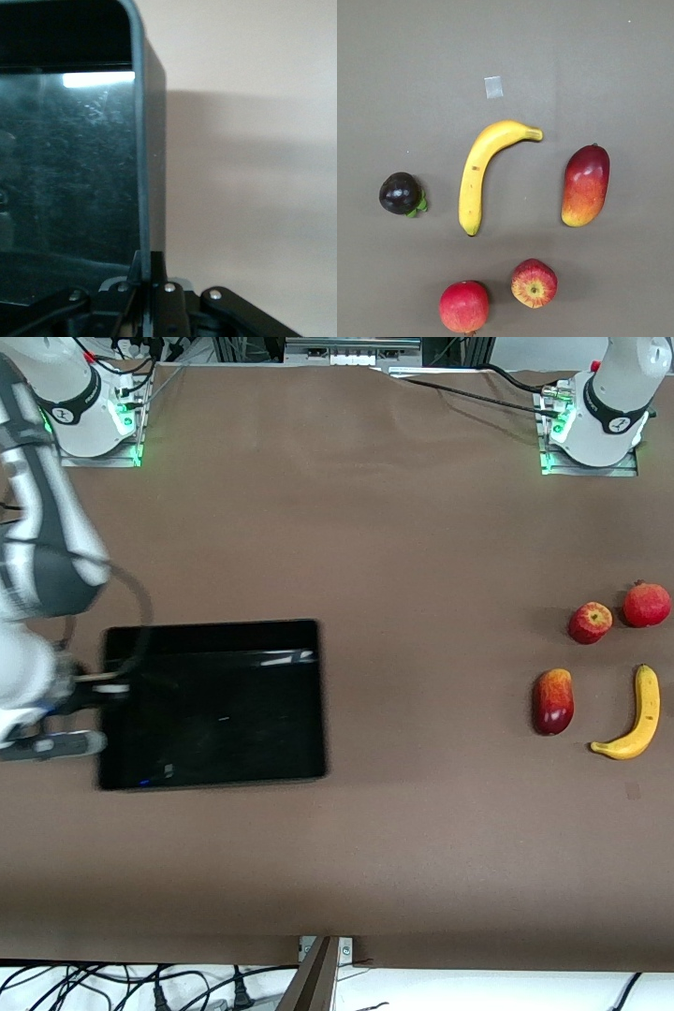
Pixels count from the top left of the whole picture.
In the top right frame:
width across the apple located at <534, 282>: 2.8 in
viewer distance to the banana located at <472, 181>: 20.2 in
